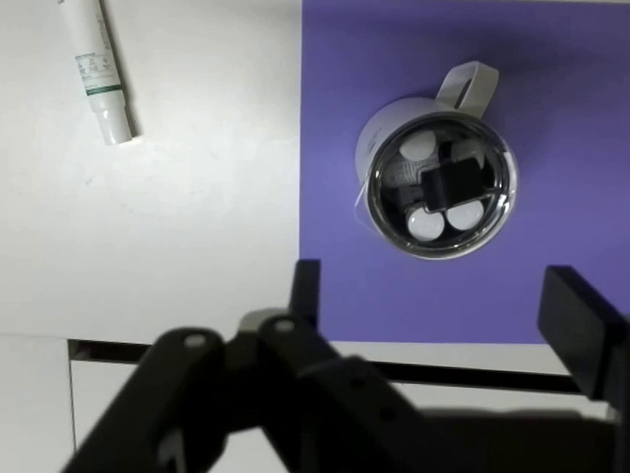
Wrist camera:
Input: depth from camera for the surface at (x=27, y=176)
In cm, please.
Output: 40.6 centimeters
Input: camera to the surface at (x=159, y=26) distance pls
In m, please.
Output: 0.370 meters
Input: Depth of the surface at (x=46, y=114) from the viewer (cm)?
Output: 39.1 centimeters
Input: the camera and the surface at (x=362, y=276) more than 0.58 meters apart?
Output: Nope
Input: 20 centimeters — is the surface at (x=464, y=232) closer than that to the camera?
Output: Nope
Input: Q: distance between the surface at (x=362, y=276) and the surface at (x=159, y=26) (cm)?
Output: 22.9 centimeters
